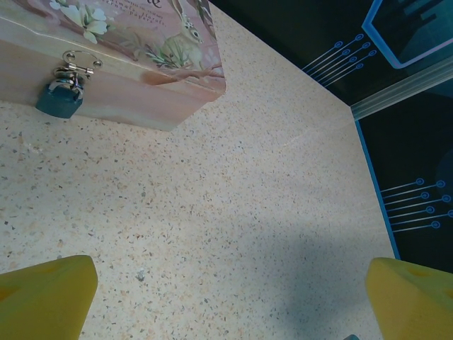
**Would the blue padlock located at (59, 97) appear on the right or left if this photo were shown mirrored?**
right

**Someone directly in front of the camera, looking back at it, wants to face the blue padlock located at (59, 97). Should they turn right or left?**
right

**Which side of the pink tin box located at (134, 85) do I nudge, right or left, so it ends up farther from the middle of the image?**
right

